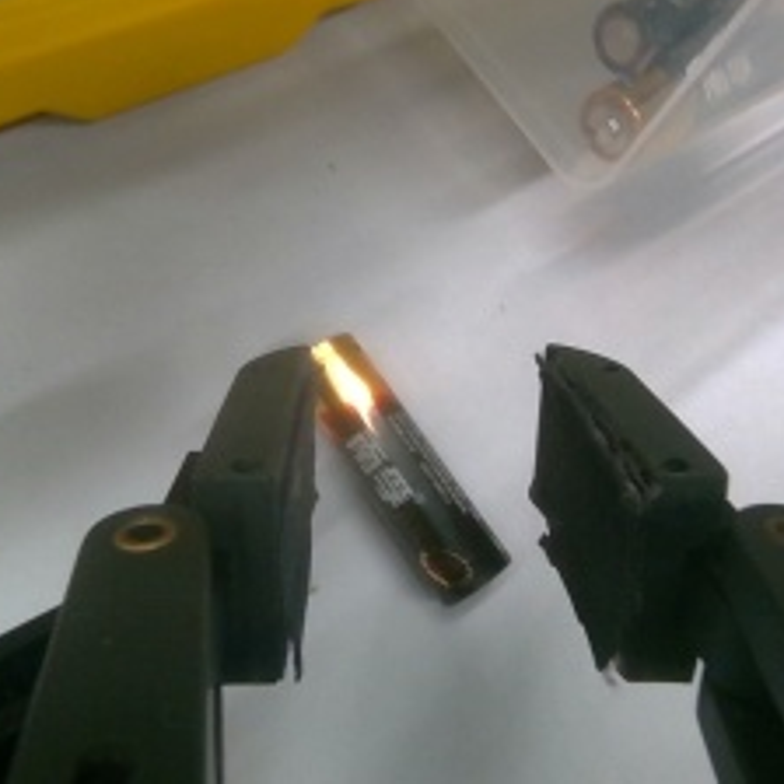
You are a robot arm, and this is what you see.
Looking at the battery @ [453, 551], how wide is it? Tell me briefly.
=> The true width of the battery @ [453, 551] is 0.013 meters.
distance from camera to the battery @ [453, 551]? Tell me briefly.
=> Seen from the camera, the battery @ [453, 551] lies at a depth of 0.126 meters.
